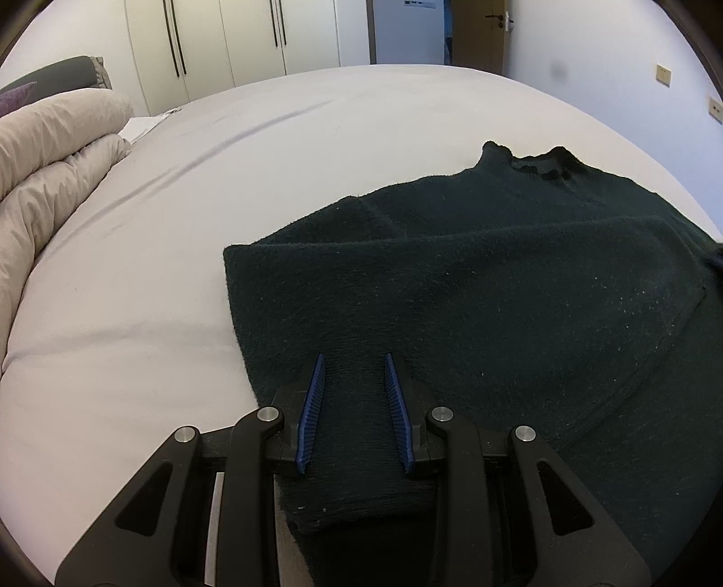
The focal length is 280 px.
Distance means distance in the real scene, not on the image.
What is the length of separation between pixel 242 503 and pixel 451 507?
1.82 inches

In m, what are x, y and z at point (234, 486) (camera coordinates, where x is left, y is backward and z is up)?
(0.029, -0.050, -0.044)

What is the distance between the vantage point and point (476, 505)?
45 mm

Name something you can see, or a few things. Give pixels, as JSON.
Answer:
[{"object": "small sweater", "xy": [497, 280]}, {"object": "white bed sheet", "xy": [180, 225]}, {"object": "rumpled beige duvet", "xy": [49, 153]}]

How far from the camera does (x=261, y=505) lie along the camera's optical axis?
0.156 feet

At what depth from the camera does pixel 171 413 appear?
4.41 inches

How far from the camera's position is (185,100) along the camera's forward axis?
54.77 inches

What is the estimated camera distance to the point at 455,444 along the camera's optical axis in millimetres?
66

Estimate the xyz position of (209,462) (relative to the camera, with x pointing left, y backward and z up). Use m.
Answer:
(0.044, -0.063, -0.048)

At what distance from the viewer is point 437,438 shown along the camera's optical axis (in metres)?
0.072

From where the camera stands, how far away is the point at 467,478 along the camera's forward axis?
0.173 feet

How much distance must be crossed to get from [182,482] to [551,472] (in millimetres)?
99

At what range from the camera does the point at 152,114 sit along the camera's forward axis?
1.363m
